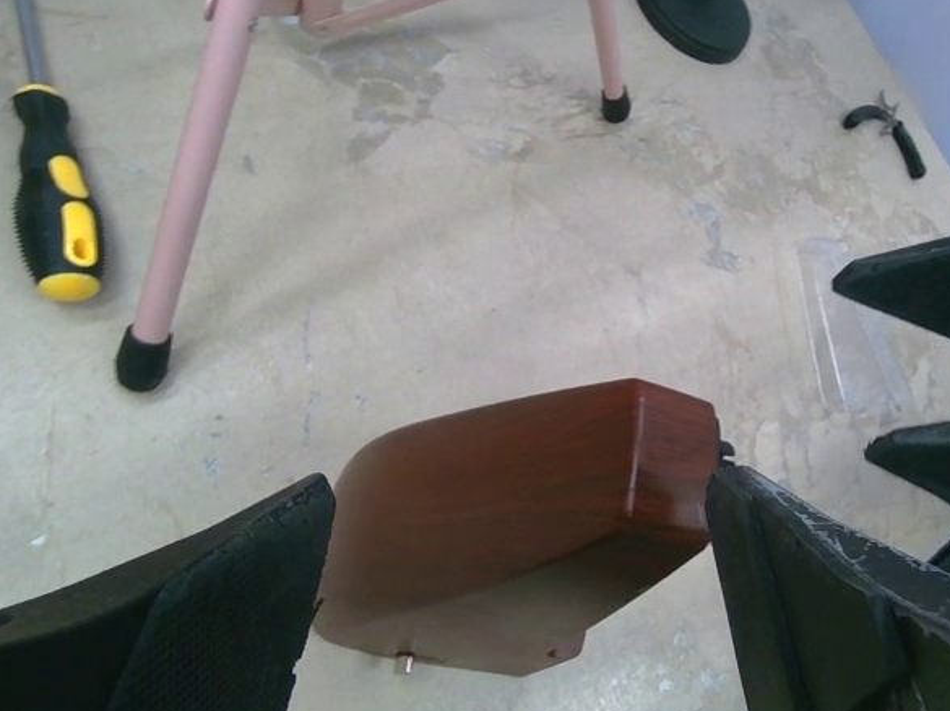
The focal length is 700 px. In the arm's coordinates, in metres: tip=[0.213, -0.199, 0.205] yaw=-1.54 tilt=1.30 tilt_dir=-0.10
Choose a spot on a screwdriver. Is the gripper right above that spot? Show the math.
Screwdriver: at (57, 218)
Spot straight below the gripper: (430, 545)
Offset right in the image ≈ -0.144 m
Offset up in the image ≈ 0.131 m
Image right, in the arm's axes = (cos(yaw), sin(yaw)) = (cos(-1.54), sin(-1.54)) = (0.031, -1.000)
Image up, in the arm's axes = (-sin(yaw), cos(yaw)) = (1.000, 0.031)
Move = offset right × image right + offset up × image up = -0.144 × (0.031, -1.000) + 0.131 × (1.000, 0.031) = (0.127, 0.148) m
New position = tip + move = (0.213, -0.199) + (0.127, 0.148) = (0.340, -0.051) m
Length of the move = √(0.127² + 0.148²) = 0.195 m
Lined up (within 0.02 m)? 0.195 ≥ 0.02, so no
